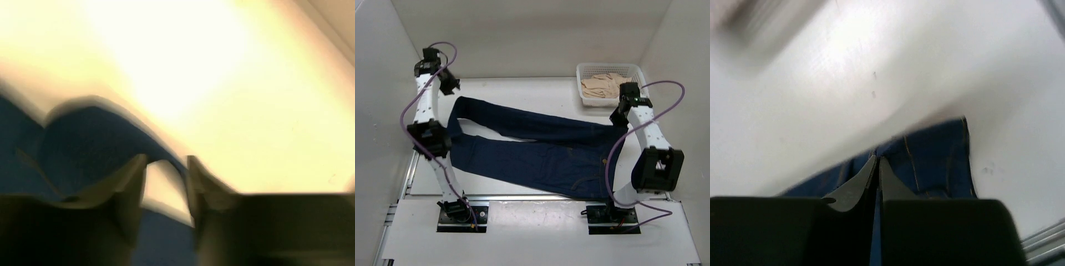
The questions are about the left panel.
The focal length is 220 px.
Who is nearer to the camera, the trousers at x=83, y=144 or the point at x=220, y=126? Format: JSON Answer: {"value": "trousers at x=83, y=144"}
Measure how far the point at x=297, y=128 and the trousers at x=83, y=144 are from each other. (Unit: inches) No need to be exact. Format: JSON Answer: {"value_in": 16}
Guess how far the point at x=109, y=183 is from the lens. (Unit: inches) No need to be exact. Format: JSON Answer: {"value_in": 4}
camera to the point at x=60, y=156 distance pls
(Unit: inches) No need to be exact. Format: JSON Answer: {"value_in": 12}
Could you figure out which of the point at x=188, y=144 and the point at x=297, y=128 is farther away? Format: JSON Answer: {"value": "point at x=297, y=128"}
Work out how far the point at x=188, y=144 is from the point at x=78, y=171. (Unit: inches) No need to be exact. Format: JSON Answer: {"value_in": 7}
For my depth test, please say which of the point at x=113, y=19 and the point at x=78, y=171 is the farther object. Format: JSON Answer: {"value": "point at x=78, y=171"}
